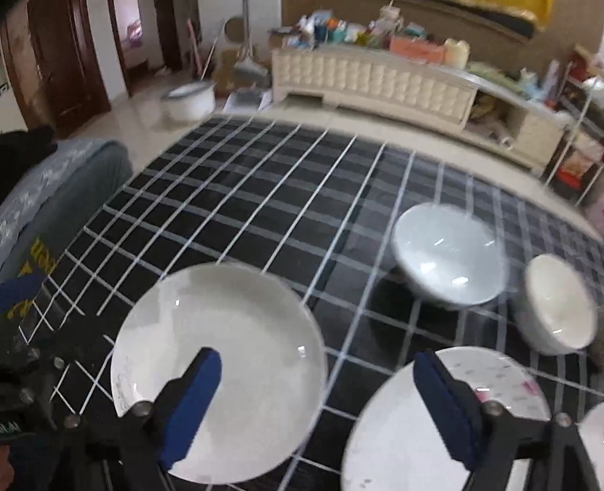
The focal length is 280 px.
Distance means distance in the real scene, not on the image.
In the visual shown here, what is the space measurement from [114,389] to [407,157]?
0.477 m

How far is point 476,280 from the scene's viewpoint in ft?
0.752

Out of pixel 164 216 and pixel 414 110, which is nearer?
pixel 164 216

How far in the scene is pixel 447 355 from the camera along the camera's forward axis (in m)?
0.179

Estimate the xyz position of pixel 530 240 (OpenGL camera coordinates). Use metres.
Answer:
(0.330, 0.017, -0.301)

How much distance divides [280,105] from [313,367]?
1703 millimetres

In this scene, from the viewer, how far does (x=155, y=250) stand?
293 millimetres

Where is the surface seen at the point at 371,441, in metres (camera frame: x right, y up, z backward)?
(0.047, -0.134, -0.151)

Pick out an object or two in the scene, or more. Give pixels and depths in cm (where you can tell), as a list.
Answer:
- plain white plate (226, 358)
- pale blue bowl (452, 254): 25.4 cm
- cream bowl (555, 304)
- pink-flowered plate (415, 457): 15.2 cm

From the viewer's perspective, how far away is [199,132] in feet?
1.557

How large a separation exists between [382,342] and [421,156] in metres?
0.327

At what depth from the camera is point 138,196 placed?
0.360 m

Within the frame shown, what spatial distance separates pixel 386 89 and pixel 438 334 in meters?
1.470

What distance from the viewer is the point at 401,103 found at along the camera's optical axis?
1.333 m

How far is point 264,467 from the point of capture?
0.135 metres

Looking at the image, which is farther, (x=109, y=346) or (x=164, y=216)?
(x=164, y=216)

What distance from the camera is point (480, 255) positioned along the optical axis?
23.6 cm

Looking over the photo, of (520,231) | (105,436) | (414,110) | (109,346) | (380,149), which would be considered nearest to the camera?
(105,436)
